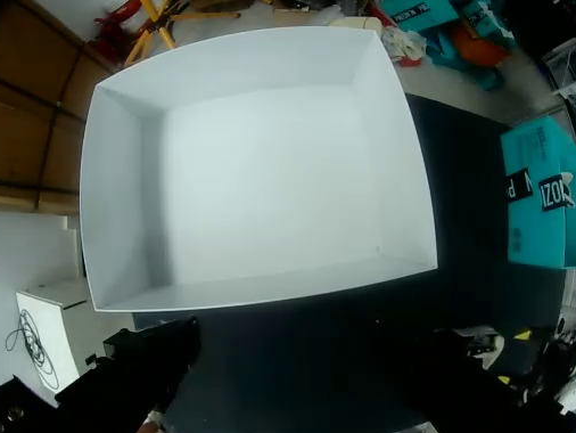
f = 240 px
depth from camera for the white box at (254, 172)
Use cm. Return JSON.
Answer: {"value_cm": 34.7}
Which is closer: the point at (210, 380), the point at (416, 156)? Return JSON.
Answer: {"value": "point at (416, 156)"}
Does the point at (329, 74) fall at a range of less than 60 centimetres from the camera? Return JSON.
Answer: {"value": true}
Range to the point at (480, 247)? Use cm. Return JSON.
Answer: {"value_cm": 35.3}
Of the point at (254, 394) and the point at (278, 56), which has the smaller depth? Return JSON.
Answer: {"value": "point at (278, 56)"}
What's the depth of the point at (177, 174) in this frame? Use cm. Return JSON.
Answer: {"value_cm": 34.4}
